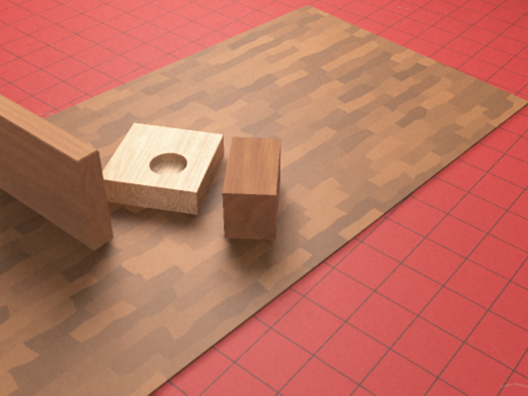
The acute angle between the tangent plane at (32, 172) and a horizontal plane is 90 degrees.
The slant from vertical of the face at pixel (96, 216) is 0 degrees.
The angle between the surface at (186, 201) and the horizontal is 90 degrees.
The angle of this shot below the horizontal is 40 degrees.
